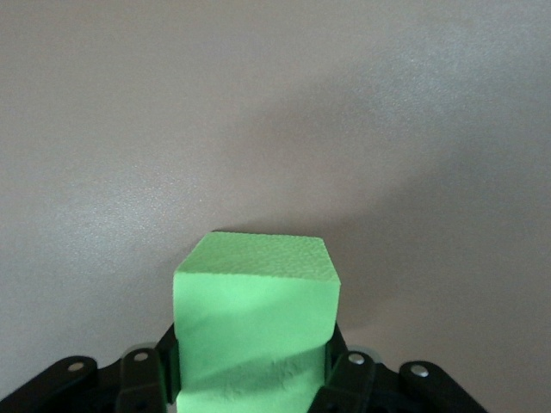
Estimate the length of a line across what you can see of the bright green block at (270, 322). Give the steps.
Real size ≈ 5.9 cm
Edge pixels: (175, 322), (334, 322)
Size in the image = 334 - 175 = 159 px
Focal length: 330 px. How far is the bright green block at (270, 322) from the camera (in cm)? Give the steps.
Depth = focal length * real size / size in the image = 330 * 5.9 / 159 = 12.2 cm
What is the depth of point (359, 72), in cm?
17.0
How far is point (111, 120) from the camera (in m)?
0.170
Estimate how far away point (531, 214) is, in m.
0.181
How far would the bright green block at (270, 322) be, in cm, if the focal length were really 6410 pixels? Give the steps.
Depth = focal length * real size / size in the image = 6410 * 5.9 / 159 = 237.9 cm
